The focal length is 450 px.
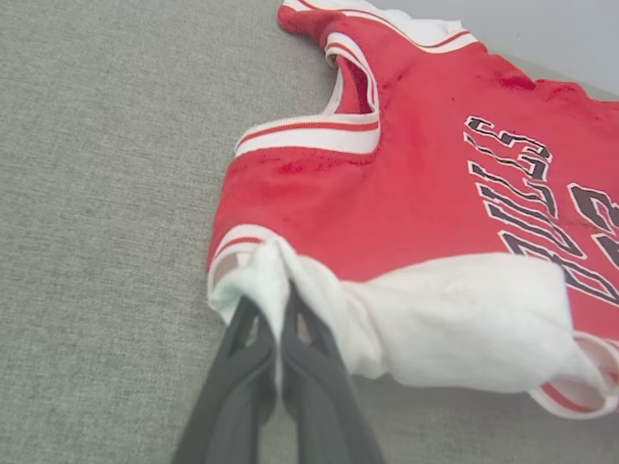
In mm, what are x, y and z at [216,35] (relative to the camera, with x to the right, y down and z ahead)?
(-62, -130, 300)

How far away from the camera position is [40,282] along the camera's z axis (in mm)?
165

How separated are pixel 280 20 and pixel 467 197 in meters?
0.190

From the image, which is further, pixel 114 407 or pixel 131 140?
pixel 131 140

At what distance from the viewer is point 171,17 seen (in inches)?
11.84

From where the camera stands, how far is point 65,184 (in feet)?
0.633

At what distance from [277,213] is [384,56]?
6.86 inches

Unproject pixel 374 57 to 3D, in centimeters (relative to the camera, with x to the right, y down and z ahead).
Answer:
(4.3, -11.7, 30.7)

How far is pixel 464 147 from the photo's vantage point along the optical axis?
0.288 m

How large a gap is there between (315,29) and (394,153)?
4.97 inches

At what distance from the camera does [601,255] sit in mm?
256

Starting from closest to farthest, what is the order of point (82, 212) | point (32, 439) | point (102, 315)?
1. point (32, 439)
2. point (102, 315)
3. point (82, 212)

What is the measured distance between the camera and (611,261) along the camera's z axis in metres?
0.256

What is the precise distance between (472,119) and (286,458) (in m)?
0.257

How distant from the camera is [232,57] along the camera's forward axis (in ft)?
0.943

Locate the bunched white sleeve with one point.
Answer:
(446, 324)

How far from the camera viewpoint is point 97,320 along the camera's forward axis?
0.536 feet

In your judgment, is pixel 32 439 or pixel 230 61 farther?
pixel 230 61
